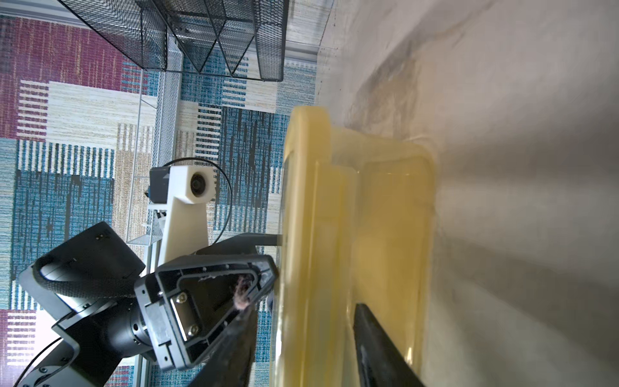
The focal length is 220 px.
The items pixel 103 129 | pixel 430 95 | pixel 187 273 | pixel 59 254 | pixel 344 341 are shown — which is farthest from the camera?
pixel 103 129

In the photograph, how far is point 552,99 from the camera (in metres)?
0.06

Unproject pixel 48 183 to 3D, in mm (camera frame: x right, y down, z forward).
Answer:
(-646, -20, 543)

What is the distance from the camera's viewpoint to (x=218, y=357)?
65mm

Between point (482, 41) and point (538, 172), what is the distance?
0.177ft

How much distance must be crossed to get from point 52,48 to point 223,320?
2.616 ft

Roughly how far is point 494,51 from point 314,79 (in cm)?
60.9

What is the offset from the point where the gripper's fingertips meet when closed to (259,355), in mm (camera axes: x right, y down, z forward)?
(-136, 393, 536)

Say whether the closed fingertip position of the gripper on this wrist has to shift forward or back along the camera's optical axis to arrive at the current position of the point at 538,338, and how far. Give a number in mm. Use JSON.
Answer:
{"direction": "back", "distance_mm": 32}

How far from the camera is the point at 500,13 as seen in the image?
0.08 m

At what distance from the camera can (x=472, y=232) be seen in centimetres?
8.6

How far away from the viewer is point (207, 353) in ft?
0.51

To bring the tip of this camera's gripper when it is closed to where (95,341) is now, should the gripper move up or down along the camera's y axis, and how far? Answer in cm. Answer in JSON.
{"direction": "down", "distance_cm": 8.2}

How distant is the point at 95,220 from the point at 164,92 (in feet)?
1.17

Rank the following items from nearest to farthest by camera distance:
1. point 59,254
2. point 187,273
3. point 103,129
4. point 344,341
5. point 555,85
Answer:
point 555,85
point 344,341
point 187,273
point 59,254
point 103,129

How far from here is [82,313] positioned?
0.20 m

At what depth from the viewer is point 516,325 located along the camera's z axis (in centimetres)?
6.9

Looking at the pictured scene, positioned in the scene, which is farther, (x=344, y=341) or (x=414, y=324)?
(x=414, y=324)

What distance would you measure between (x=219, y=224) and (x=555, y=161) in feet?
2.10

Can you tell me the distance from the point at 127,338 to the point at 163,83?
548mm

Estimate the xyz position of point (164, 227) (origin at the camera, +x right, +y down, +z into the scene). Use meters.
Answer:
(-0.121, 0.029, 0.186)

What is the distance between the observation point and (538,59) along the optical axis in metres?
0.07

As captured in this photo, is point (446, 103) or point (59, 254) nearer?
point (446, 103)

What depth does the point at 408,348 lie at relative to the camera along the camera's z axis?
0.378 ft

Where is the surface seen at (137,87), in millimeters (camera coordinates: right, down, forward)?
(-439, -254, 566)

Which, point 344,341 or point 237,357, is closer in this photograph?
point 237,357

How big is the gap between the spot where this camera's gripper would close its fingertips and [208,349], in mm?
106
